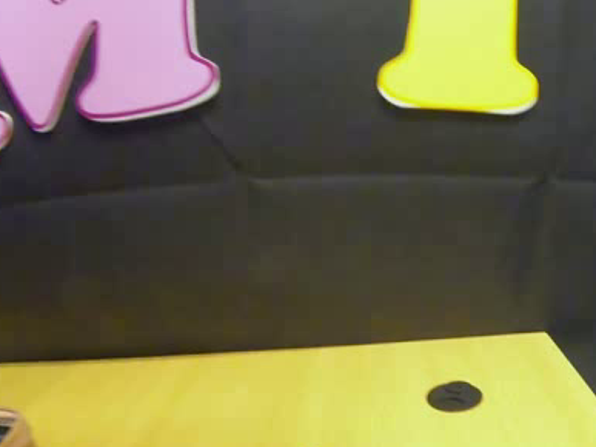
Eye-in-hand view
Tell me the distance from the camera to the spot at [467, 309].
54.0 cm.

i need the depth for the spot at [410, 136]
48.7 cm.

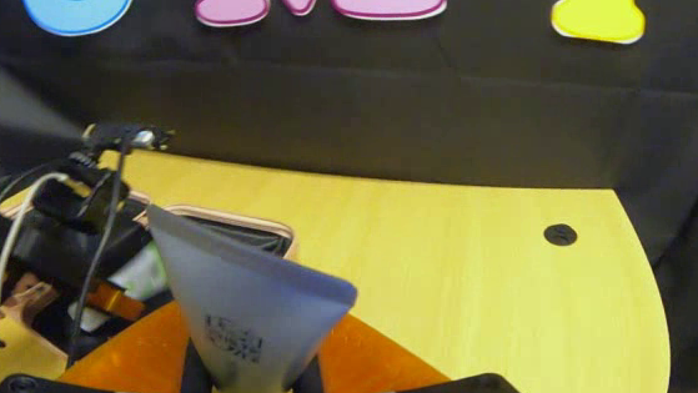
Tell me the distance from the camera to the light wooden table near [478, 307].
46.5 cm.

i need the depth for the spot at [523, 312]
44.7 cm.

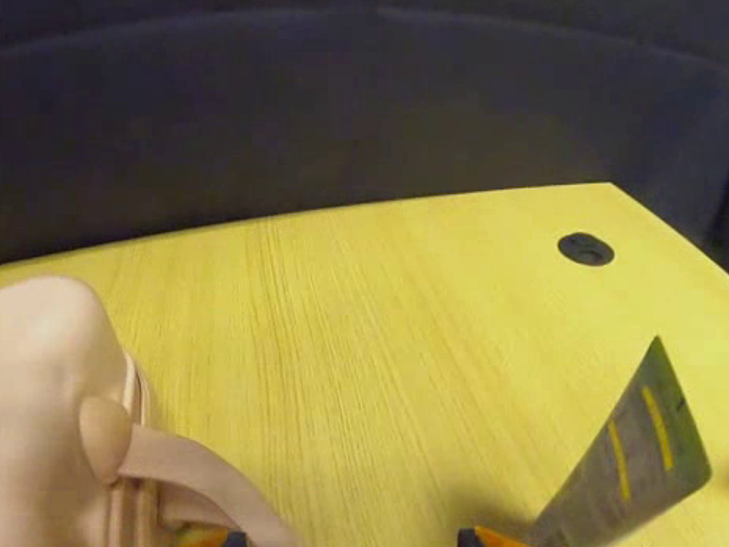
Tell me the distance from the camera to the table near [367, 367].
34.0 cm.

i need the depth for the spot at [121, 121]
36.2 cm.

